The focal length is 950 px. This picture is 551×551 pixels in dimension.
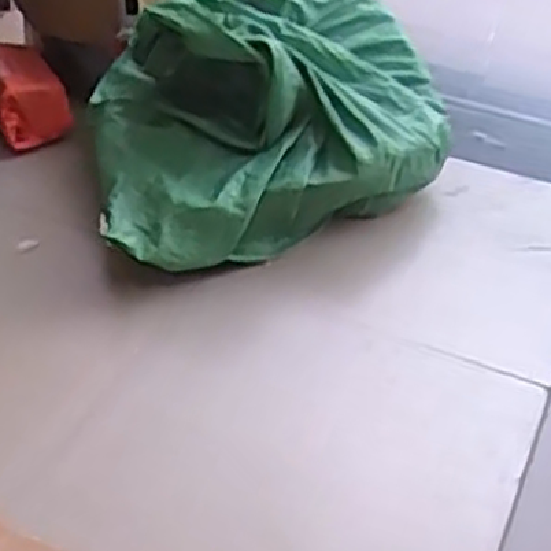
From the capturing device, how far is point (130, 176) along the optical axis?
1609 mm

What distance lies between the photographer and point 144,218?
5.084 ft

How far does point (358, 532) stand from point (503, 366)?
1.184 feet

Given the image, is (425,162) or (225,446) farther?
(425,162)

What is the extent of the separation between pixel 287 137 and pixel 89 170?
43.6 cm

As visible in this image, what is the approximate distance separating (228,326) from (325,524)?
0.380m

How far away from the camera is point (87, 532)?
1.326 meters

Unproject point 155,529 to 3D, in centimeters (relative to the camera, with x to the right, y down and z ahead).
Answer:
(-16.5, 35.0, 131.3)

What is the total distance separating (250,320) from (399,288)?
0.836ft

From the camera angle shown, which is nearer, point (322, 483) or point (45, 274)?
point (322, 483)

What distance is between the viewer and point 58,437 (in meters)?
1.426

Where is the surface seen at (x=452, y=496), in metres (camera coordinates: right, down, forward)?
(0.238, 0.297, 1.307)

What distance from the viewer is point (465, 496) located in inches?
51.28

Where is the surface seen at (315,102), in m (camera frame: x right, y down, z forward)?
(0.071, -0.305, 1.681)

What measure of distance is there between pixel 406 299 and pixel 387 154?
25.5 centimetres

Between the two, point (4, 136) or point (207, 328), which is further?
point (4, 136)

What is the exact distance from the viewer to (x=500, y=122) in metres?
2.013

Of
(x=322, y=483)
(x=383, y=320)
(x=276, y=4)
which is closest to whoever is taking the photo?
(x=322, y=483)

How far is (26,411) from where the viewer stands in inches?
57.17

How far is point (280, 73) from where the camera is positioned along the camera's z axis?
164.9 centimetres

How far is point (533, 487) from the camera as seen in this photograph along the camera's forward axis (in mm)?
1314

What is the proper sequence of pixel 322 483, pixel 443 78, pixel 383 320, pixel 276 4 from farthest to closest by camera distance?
pixel 443 78, pixel 276 4, pixel 383 320, pixel 322 483

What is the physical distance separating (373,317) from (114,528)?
1.749 ft
